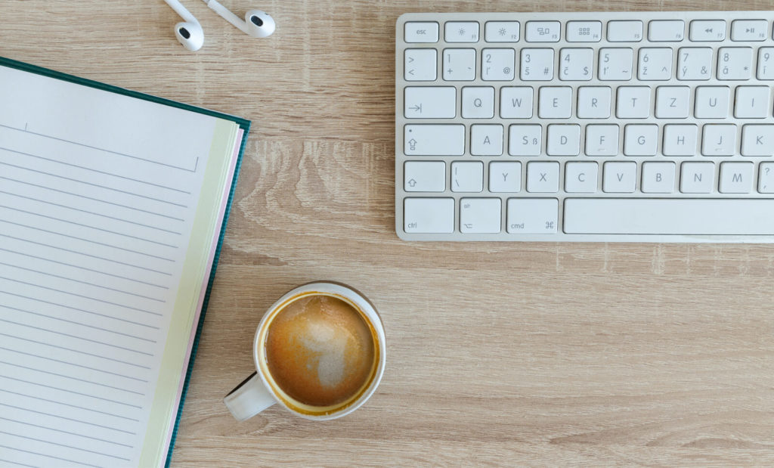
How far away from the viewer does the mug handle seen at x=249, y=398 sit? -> 0.308 m
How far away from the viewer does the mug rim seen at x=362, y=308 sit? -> 0.304 m
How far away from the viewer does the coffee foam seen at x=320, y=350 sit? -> 0.318 m
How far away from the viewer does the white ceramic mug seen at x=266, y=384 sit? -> 0.305 m
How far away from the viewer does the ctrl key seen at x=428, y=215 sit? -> 0.317 m
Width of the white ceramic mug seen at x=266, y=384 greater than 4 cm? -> yes
